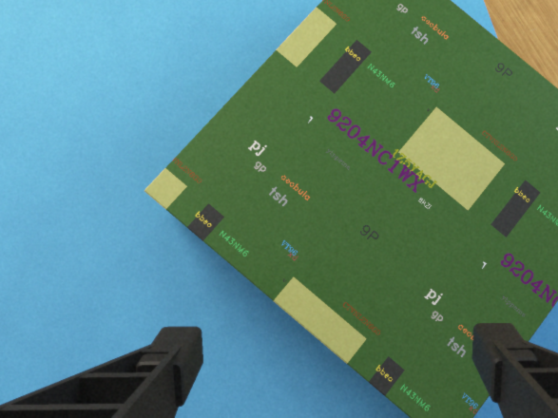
the box seen at (402, 186) separation from fingertips: 214 millimetres
remaining stroke from the gripper tips to the surface at (410, 67): 237 millimetres
sideways and up-down gripper shift to the surface at (410, 67): right: 46 millimetres, then up: 70 millimetres
nearest to gripper (the surface at (78, 304) | the surface at (530, 142)): the surface at (530, 142)
